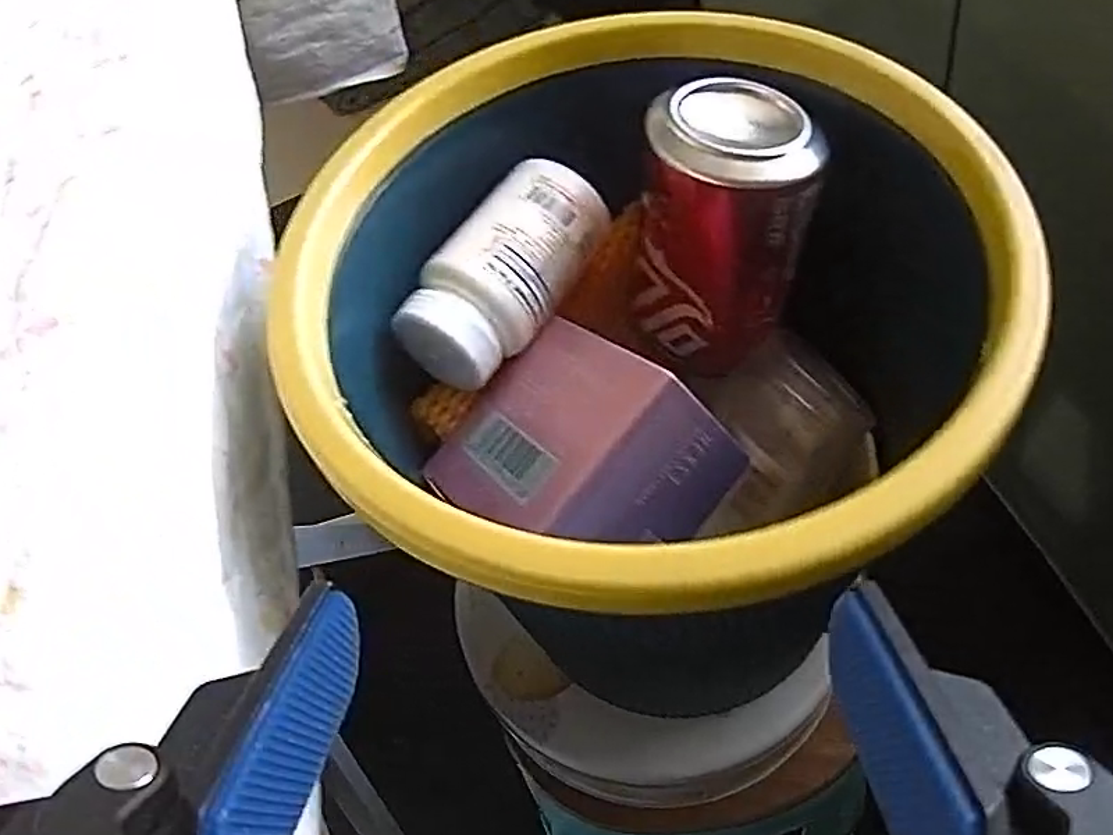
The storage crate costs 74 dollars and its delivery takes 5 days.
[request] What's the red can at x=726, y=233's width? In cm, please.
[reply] 6.0
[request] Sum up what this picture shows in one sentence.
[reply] A gripper with blue-padded jaws is near a dark bin with a yellow rim that holds a can, a white bottle, a box and other items.
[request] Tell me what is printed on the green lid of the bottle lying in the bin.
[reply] The bottle's lid is white, not green.
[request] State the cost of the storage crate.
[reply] 74 dollars
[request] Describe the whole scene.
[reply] A dark bin with a yellow rim holds a red can, a white bottle, a pink and purple box, something orange and textured, and a clear plastic item. Two blue-padded gripper jaws reach in from the bottom corners. A bright white cloth or cover fills the left side, and the area to the right is dark.
